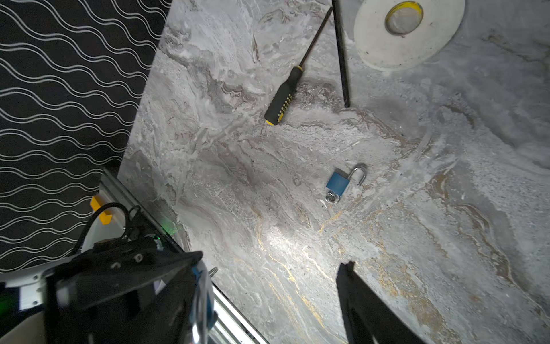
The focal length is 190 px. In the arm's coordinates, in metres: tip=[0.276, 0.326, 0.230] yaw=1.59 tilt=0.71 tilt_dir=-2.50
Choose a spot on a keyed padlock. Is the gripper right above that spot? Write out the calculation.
Keyed padlock: pixel (337, 184)
Going straight down, the gripper lands at: (327, 215)
Offset right in the picture: about 0.015 m
Offset up in the picture: about 0.044 m
Picture right, in the arm's axes = (cos(yaw), sin(yaw)) = (cos(1.59), sin(1.59)) = (-0.019, 1.000)
Picture up, in the arm's axes = (-sin(yaw), cos(yaw)) = (-1.000, -0.019)
Move = offset right * picture right + offset up * picture up = 0.015 * (-0.019, 1.000) + 0.044 * (-1.000, -0.019) = (-0.044, 0.014) m
New position = tip + move = (0.276, 0.326) + (-0.044, 0.014) = (0.232, 0.340) m
Length of the move = sqrt((-0.044)^2 + 0.014^2) = 0.046 m
Lined up (within 0.02 m)? 0.046 >= 0.02, so no
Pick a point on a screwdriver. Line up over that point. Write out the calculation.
Screwdriver: pixel (283, 97)
Going straight down, the gripper lands at: (327, 215)
Offset right in the picture: about -0.058 m
Offset up in the picture: about 0.172 m
Picture right, in the arm's axes = (cos(yaw), sin(yaw)) = (cos(1.59), sin(1.59)) = (-0.019, 1.000)
Picture up, in the arm's axes = (-sin(yaw), cos(yaw)) = (-1.000, -0.019)
Move = offset right * picture right + offset up * picture up = -0.058 * (-0.019, 1.000) + 0.172 * (-1.000, -0.019) = (-0.171, -0.061) m
New position = tip + move = (0.276, 0.326) + (-0.171, -0.061) = (0.105, 0.265) m
Length of the move = sqrt((-0.171)^2 + (-0.061)^2) = 0.182 m
Lined up already (within 0.02 m)? 0.182 >= 0.02, so no
